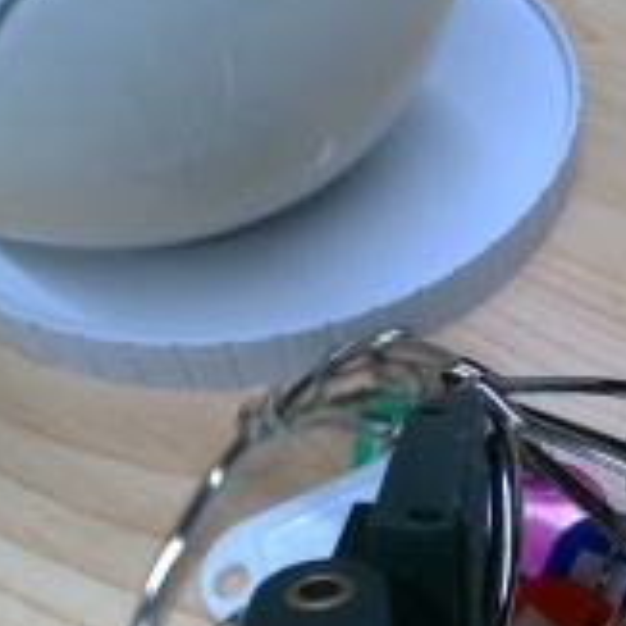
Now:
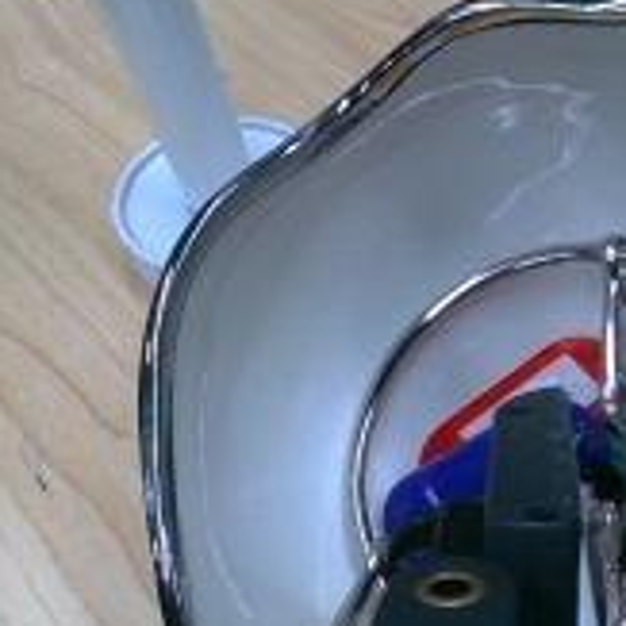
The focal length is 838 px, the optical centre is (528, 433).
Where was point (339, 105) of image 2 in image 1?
out of view
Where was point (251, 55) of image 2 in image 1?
out of view
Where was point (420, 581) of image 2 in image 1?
on the gripper
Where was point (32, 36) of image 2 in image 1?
out of view
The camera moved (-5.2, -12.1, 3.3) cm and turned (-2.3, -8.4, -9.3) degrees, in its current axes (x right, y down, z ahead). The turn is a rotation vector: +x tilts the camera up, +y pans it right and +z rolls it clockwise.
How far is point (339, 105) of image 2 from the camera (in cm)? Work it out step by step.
In image 1: out of view, so can't triangulate
Depth by eye ≈ 12.7 cm
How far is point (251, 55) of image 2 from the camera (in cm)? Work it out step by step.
In image 1: out of view, so can't triangulate
Depth by eye ≈ 27.3 cm
